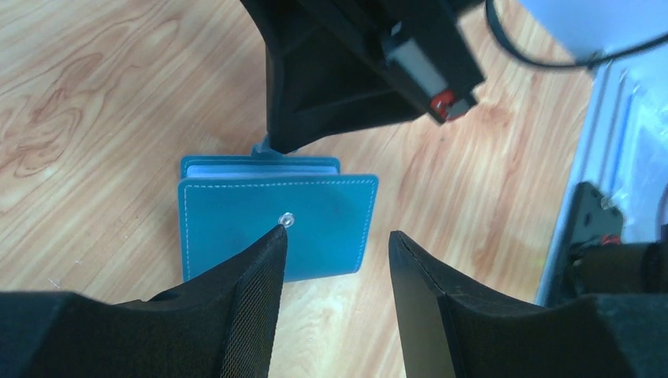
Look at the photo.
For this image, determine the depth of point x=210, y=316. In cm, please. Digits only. 6.3
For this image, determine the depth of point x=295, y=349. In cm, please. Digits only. 21.2
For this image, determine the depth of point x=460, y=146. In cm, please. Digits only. 30.4
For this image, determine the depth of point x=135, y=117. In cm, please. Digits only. 20.2
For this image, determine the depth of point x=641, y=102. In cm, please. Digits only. 45.3
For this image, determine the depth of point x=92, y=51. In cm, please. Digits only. 20.0
